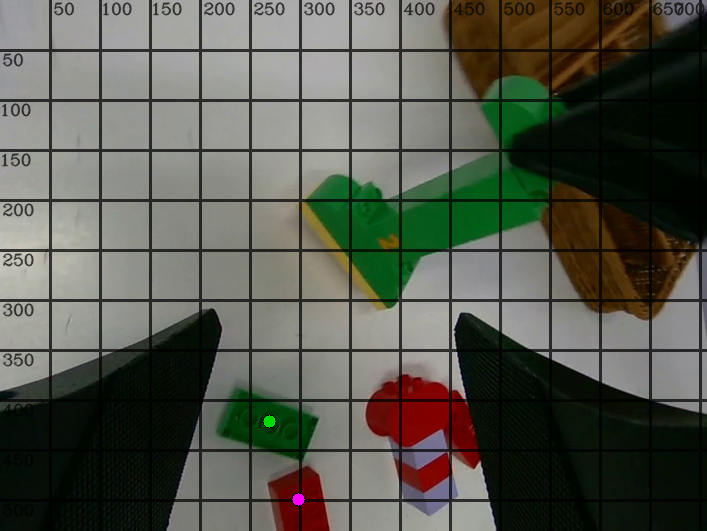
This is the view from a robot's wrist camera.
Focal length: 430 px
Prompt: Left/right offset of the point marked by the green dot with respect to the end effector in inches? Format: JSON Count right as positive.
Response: {"right_in": -2.0}

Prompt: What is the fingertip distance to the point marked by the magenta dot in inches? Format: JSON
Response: {"answer_in": 7.4}

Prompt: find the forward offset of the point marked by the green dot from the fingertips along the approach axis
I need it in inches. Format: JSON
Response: {"answer_in": 0.9}

